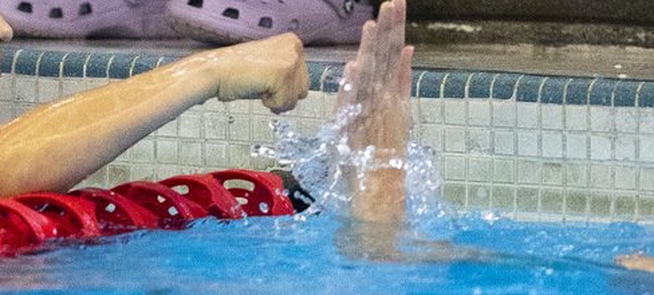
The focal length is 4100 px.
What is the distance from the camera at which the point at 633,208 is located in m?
8.44

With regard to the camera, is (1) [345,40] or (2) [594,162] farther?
(1) [345,40]

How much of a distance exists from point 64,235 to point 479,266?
0.84m

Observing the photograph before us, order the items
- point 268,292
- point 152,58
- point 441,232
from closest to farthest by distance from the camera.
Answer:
point 268,292 < point 441,232 < point 152,58

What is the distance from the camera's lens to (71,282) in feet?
21.7

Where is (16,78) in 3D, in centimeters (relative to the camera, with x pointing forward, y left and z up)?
(962, 73, 16)

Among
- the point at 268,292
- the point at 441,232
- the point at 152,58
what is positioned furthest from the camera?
the point at 152,58

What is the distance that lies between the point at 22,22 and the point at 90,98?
3691 mm

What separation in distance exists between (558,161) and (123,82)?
1.61 metres

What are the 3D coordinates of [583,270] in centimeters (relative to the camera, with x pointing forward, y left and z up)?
(686, -43, -21)

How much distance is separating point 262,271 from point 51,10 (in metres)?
4.00

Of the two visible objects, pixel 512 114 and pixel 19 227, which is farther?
pixel 512 114

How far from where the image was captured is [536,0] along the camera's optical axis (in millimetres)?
11815

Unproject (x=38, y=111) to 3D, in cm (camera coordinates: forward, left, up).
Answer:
(733, 51, 6)

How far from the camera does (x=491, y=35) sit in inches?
470

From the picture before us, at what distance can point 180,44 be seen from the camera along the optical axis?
10811 mm

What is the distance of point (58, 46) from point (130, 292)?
153 inches

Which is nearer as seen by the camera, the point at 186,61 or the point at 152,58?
the point at 186,61

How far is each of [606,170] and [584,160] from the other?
6 cm

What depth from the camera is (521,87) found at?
8580 mm

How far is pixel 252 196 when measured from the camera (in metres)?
8.13

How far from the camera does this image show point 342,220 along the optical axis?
7615 millimetres

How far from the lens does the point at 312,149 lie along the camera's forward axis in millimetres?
7990
